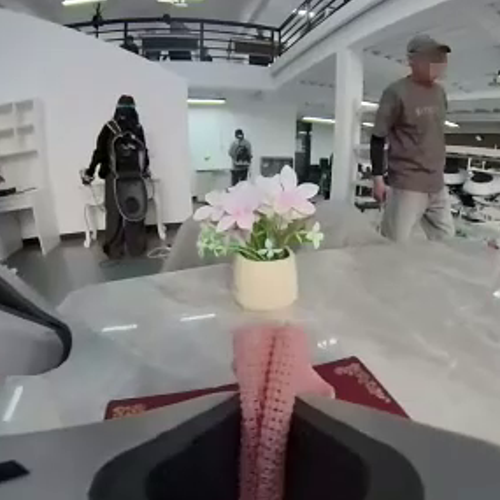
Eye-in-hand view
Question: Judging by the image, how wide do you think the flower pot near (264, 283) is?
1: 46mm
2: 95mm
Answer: 2

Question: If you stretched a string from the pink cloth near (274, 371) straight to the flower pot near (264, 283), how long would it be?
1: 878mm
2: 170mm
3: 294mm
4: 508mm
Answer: 3

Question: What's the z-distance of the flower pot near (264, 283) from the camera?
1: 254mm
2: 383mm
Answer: 2

